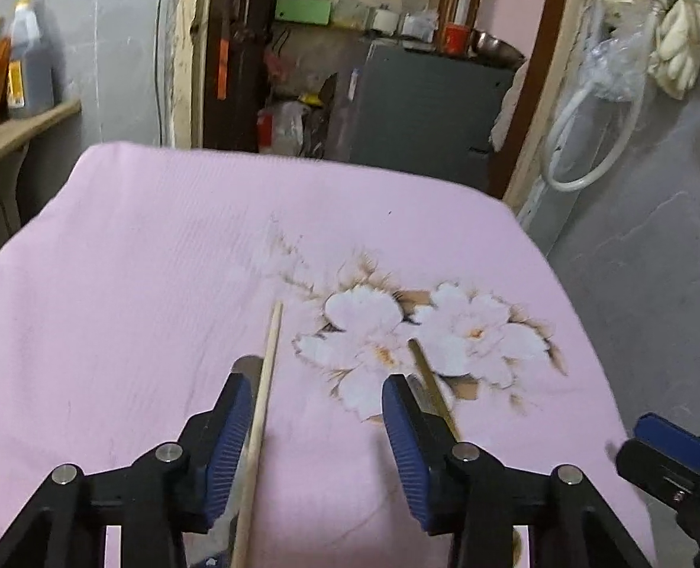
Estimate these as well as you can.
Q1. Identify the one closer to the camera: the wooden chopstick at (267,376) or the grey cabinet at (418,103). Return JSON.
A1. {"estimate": "wooden chopstick"}

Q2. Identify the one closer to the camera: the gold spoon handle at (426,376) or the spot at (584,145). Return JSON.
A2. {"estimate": "gold spoon handle at (426,376)"}

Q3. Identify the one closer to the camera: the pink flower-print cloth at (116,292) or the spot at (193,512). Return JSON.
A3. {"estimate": "spot at (193,512)"}

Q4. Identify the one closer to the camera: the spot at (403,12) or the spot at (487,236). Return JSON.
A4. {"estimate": "spot at (487,236)"}

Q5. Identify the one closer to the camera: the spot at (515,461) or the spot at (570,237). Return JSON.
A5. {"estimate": "spot at (515,461)"}

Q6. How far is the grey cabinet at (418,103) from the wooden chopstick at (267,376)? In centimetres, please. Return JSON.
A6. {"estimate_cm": 94.9}

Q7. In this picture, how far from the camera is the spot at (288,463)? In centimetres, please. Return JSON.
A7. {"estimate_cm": 14.8}

